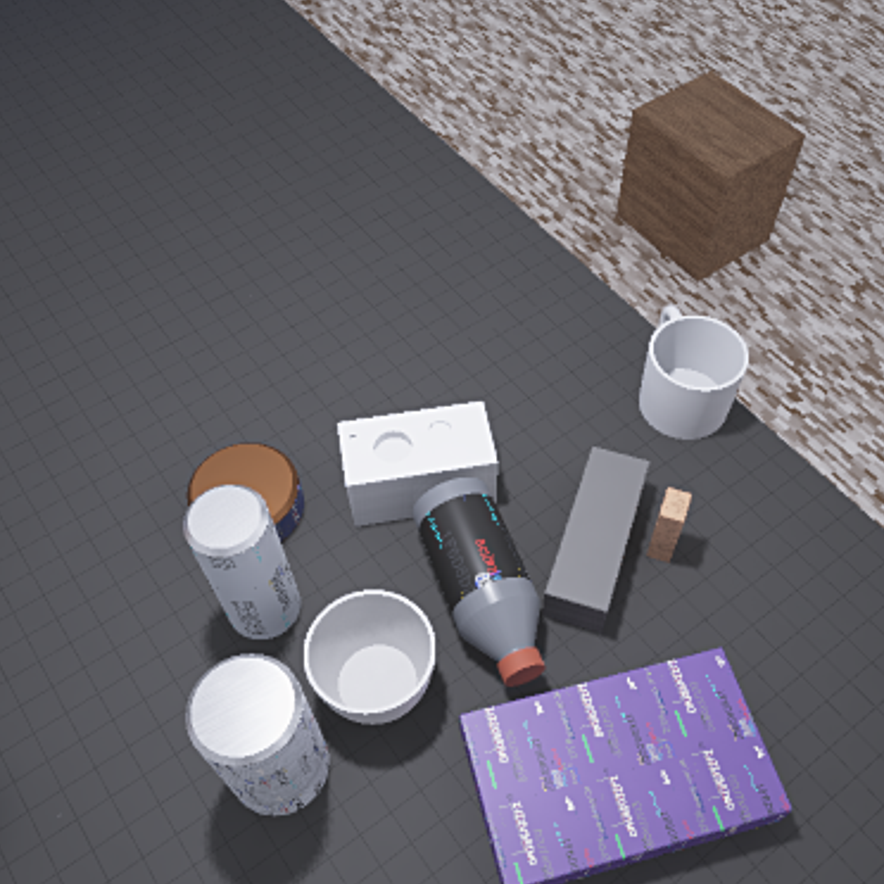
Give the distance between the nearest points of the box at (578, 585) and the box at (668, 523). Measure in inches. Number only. 0.7
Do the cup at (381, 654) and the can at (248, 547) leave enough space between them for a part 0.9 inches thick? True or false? True.
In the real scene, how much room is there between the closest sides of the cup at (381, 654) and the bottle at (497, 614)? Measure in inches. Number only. 0.9
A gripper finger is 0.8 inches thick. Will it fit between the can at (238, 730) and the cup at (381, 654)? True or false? False.
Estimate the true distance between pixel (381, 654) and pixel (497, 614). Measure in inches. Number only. 3.9
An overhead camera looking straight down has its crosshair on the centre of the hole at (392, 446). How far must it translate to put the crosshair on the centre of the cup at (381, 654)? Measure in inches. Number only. 6.5
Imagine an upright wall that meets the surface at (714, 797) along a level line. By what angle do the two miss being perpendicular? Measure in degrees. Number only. 0
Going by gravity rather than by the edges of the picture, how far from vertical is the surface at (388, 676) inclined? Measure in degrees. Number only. 90
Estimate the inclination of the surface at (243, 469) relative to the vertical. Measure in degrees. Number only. 90
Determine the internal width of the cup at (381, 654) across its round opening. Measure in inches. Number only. 3.2
